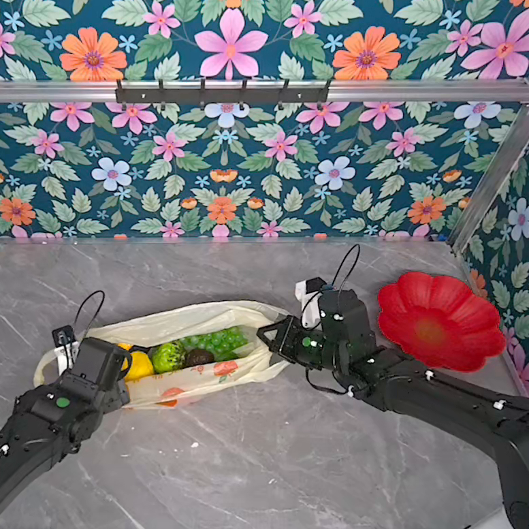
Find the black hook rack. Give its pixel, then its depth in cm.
(203, 94), 93.5 cm
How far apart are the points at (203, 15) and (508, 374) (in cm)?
94.1
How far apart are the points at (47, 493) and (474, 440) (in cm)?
67.2
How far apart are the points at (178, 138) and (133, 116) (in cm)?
10.6
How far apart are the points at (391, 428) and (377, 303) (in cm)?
26.7
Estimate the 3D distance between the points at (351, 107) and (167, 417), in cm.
71.2
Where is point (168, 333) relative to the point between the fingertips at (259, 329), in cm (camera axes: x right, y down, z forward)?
-16.3, 0.8, 0.3
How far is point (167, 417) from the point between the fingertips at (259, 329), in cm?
24.5
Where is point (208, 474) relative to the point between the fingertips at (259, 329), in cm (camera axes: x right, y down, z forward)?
-9.1, 25.2, -1.9
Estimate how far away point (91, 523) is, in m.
0.828
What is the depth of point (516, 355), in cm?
106.6
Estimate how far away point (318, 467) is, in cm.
88.5
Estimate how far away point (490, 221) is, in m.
1.155
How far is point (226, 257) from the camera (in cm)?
120.4
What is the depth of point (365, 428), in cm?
93.3
